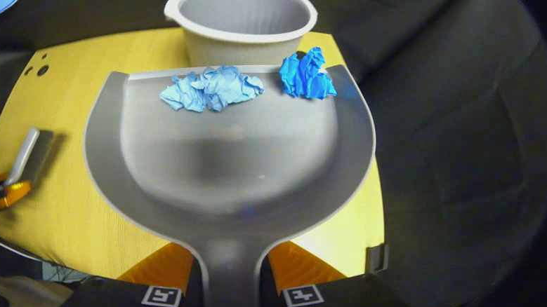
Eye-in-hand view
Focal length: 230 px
**Question:** What depth does the camera see the point at <279, 176> at?
**Answer:** 0.170 m

**Question:** Of the point at <184, 239> and the point at <211, 280>, which sits deeper in the scene?
**Answer:** The point at <184, 239>

**Question:** the depth at the point at <288, 201>?
**Answer:** 0.160 m

**Question:** What's the depth of the point at <185, 186> in this frame?
**Answer:** 0.155 m

**Question:** Depth estimate for the point at <293, 284>, please.
**Answer:** 0.082 m

